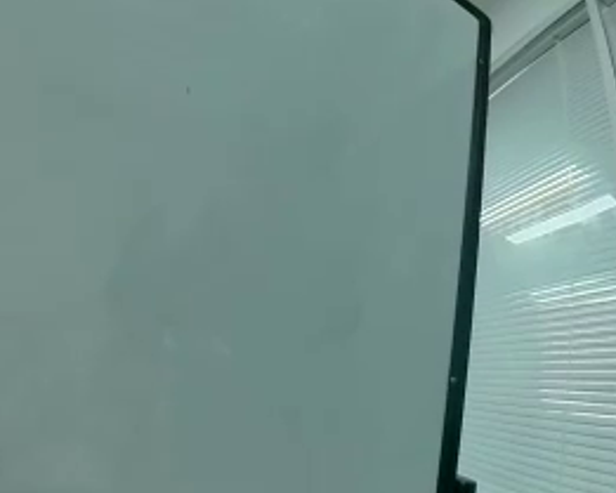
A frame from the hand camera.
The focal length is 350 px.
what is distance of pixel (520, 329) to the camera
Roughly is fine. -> 75 cm.
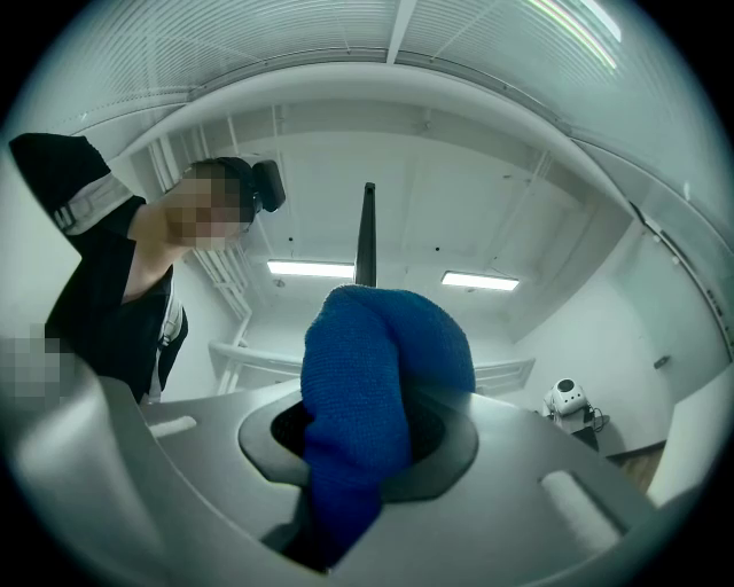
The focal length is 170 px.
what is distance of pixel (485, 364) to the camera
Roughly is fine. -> 201 cm.
